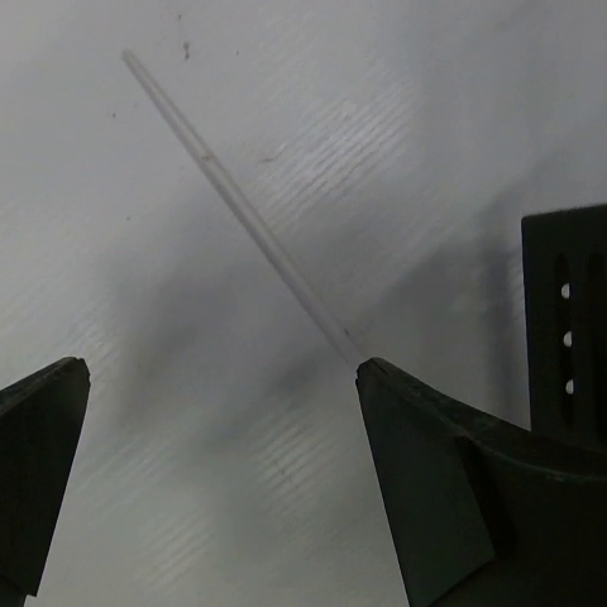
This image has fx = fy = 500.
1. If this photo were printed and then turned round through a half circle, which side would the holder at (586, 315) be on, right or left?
Left.
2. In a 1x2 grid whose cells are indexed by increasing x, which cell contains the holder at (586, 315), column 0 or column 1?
Column 1.
